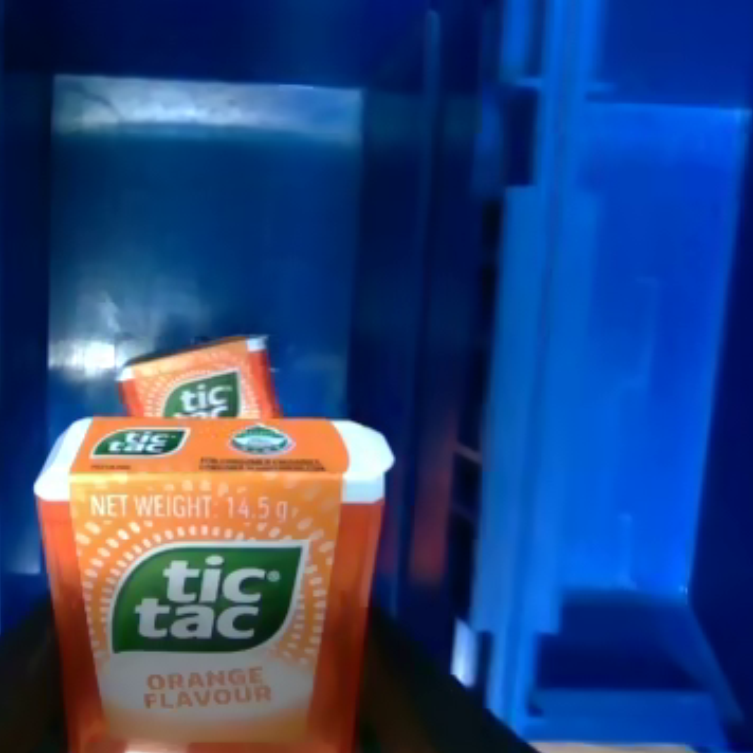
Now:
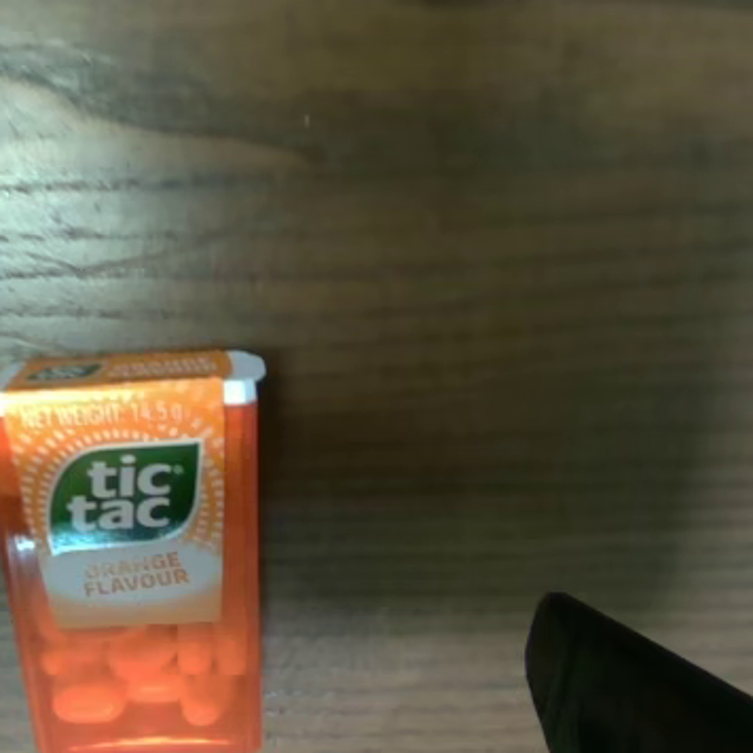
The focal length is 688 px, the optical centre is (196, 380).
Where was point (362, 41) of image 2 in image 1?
out of view
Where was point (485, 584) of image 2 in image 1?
out of view
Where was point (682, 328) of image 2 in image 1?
out of view
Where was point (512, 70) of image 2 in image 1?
out of view
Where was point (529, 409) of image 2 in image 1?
out of view
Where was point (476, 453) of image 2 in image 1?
out of view
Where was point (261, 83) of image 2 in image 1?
out of view
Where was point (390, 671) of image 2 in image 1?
out of view
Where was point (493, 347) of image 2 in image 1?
out of view
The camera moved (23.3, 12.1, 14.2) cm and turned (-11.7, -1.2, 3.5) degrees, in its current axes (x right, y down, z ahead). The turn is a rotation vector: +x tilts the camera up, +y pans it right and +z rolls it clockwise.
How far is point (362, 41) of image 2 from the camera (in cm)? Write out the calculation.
Same point in image 1: out of view, so can't triangulate
Depth by eye: about 9.1 cm
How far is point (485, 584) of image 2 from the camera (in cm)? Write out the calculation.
Same point in image 1: out of view, so can't triangulate
Depth by eye: about 11.9 cm
